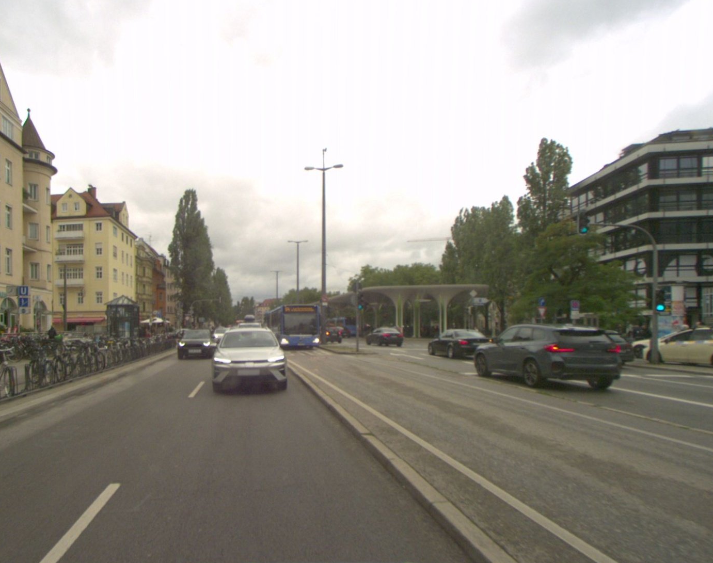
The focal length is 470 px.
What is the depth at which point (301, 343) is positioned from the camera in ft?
98.7

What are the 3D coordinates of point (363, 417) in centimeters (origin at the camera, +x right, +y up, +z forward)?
(4, -233, 807)

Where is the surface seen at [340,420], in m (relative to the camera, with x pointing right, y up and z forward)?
(-0.33, -2.31, 7.71)

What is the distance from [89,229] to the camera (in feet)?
206

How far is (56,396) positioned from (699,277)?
2615 inches

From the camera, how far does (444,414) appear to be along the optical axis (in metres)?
8.65

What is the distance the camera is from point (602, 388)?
11.2m

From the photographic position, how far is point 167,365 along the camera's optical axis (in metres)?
19.5

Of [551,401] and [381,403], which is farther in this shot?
[551,401]

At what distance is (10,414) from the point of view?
24.4ft

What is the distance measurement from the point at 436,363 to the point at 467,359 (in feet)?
10.1

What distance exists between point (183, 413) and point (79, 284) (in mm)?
65124

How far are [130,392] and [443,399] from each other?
7718mm

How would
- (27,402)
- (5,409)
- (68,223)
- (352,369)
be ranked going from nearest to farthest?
(5,409), (27,402), (352,369), (68,223)

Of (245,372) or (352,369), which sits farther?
(352,369)

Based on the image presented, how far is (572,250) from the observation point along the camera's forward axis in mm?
37731

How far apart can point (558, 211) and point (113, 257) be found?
63615 millimetres

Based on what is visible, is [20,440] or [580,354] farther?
[580,354]

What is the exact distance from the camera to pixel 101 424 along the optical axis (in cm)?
730

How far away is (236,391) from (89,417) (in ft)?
12.9

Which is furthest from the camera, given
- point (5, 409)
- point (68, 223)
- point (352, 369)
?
point (68, 223)

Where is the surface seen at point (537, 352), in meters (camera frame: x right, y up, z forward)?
(4.19, -1.81, 12.69)

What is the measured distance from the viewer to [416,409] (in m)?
8.94
